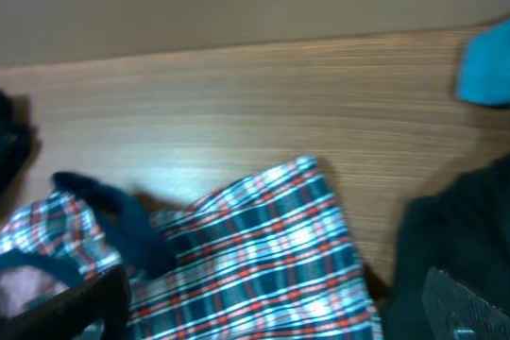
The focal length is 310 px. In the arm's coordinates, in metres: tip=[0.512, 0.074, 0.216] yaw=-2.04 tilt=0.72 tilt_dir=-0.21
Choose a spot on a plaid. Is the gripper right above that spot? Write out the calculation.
Plaid: at (264, 282)
Going straight down, the gripper lands at: (333, 260)
Error right in the image ~ -0.070 m
Error up in the image ~ -0.022 m
Image right, in the arm's axes = (cos(yaw), sin(yaw)) = (cos(-2.04), sin(-2.04)) = (-0.452, -0.892)
Image up, in the arm's axes = (-sin(yaw), cos(yaw)) = (0.892, -0.452)
Move = error right * image right + error up * image up = -0.070 * (-0.452, -0.892) + (-0.022) * (0.892, -0.452) = (0.012, 0.072) m
New position = tip + move = (0.512, 0.074) + (0.012, 0.072) = (0.524, 0.146) m
Length of the move = sqrt(0.012**2 + 0.072**2) = 0.073 m
Lined up (within 0.02 m)? 0.073 >= 0.02, so no
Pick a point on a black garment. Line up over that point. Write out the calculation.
Black garment: at (498, 230)
Going straight down, the gripper lands at: (333, 260)
Error right in the image ~ 0.122 m
Error up in the image ~ 0.023 m
Image right, in the arm's axes = (cos(yaw), sin(yaw)) = (cos(-2.04), sin(-2.04)) = (-0.452, -0.892)
Image up, in the arm's axes = (-sin(yaw), cos(yaw)) = (0.892, -0.452)
Move = error right * image right + error up * image up = 0.122 * (-0.452, -0.892) + 0.023 * (0.892, -0.452) = (-0.035, -0.119) m
New position = tip + move = (0.512, 0.074) + (-0.035, -0.119) = (0.477, -0.045) m
Length of the move = sqrt((-0.035)**2 + (-0.119)**2) = 0.124 m
Lined up before moving (within 0.02 m)? 0.124 >= 0.02, so no
